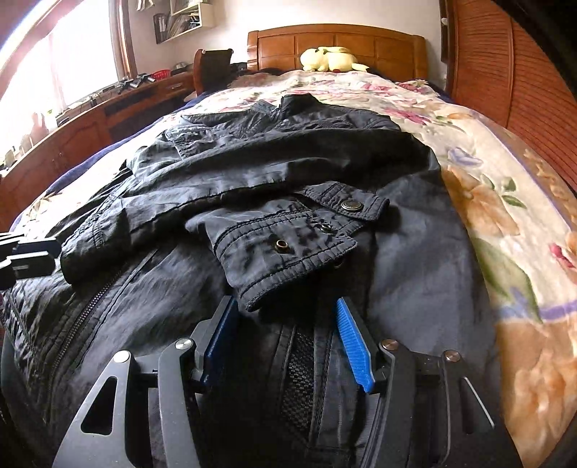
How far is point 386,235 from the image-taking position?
0.498 feet

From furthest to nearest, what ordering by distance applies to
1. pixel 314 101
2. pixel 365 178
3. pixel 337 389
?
pixel 314 101
pixel 365 178
pixel 337 389

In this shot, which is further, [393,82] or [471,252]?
[393,82]

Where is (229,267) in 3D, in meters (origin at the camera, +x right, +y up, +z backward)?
(-0.033, -0.013, -0.125)

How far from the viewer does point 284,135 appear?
0.680ft

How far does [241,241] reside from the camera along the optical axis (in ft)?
0.427

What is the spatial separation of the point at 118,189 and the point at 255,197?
8.97 inches

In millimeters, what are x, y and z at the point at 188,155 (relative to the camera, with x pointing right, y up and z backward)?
(-132, 121, -262)

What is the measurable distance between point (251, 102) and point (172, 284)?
78.8 centimetres

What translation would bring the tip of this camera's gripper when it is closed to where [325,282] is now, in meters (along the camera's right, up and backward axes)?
(0.022, 0.015, -0.001)

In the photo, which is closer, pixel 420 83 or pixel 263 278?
pixel 263 278

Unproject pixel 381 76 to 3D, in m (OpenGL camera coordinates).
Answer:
(0.647, 1.167, -1.109)

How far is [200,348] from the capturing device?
72mm

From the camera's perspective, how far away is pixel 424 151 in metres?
0.223

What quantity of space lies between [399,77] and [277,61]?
0.951m

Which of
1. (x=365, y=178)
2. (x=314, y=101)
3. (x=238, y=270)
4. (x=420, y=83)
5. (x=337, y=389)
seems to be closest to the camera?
(x=337, y=389)

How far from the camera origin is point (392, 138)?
0.701ft

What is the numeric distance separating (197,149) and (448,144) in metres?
0.495

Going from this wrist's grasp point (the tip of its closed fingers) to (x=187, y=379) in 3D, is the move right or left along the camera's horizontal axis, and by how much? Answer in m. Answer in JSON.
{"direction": "left", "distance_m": 0.034}

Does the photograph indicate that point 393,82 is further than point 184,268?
Yes

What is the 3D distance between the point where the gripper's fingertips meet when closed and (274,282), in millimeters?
26

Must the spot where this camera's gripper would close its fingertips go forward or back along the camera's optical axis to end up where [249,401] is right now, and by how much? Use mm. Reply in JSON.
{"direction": "back", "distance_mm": 42}

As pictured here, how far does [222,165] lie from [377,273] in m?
0.168

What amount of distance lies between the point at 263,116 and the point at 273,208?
13.17 inches

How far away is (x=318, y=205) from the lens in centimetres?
17.5

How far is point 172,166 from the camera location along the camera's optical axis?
8.07 inches

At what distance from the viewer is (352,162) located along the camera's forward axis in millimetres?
206
